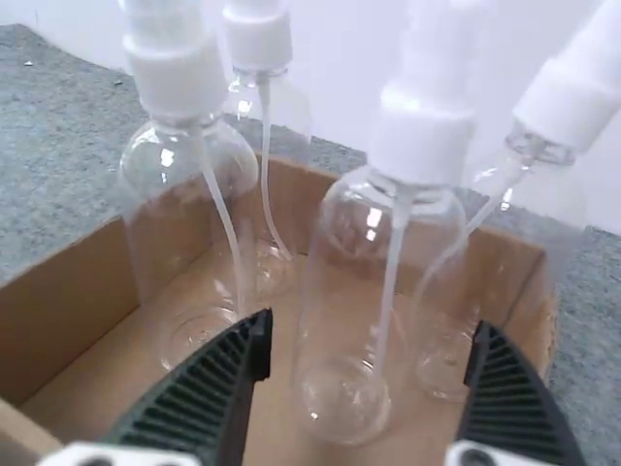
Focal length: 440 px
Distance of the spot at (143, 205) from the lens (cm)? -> 13.1 cm
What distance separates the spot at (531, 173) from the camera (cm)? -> 13.0 cm
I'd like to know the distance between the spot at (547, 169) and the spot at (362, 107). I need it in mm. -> 242 mm
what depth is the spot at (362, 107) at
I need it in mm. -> 353 mm
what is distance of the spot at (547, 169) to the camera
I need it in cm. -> 12.8 cm
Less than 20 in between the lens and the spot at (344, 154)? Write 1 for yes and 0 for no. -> 1
